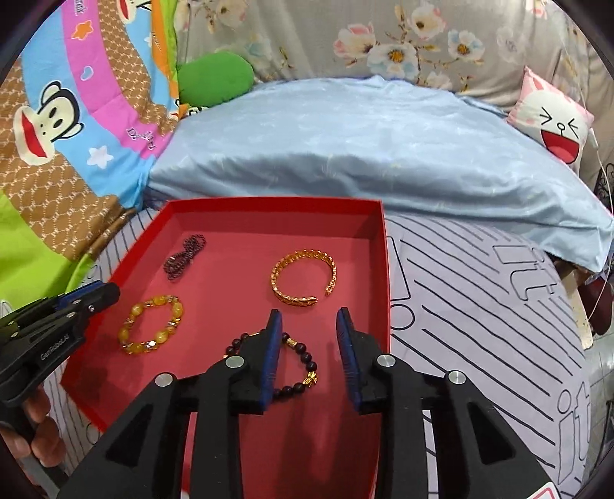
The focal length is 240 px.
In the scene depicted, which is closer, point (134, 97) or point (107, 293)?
point (107, 293)

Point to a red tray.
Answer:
(382, 269)

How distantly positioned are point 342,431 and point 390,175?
304 mm

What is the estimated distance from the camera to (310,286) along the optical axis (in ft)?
0.67

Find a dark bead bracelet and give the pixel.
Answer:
[303,353]

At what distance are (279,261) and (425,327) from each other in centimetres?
13.9

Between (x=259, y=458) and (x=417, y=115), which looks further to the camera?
(x=417, y=115)

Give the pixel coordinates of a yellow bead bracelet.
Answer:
(152, 326)

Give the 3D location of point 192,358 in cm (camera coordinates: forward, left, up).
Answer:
(16.4, 9.3, -8.1)

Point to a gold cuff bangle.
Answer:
(303, 278)

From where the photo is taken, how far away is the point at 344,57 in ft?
2.35

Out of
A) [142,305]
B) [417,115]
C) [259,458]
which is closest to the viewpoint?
[259,458]

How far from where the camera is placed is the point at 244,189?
365 mm

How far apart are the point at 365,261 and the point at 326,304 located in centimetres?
5.7

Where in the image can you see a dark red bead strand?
(184,255)

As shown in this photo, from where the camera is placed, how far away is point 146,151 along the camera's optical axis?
1.313 ft

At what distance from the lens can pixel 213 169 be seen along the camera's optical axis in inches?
13.66

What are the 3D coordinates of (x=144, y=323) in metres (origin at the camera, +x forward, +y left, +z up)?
(0.187, 0.161, -0.064)

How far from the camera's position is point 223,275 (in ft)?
0.73

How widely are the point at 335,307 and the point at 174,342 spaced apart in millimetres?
143

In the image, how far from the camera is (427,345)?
15.6 centimetres

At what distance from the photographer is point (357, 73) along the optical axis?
0.77 m
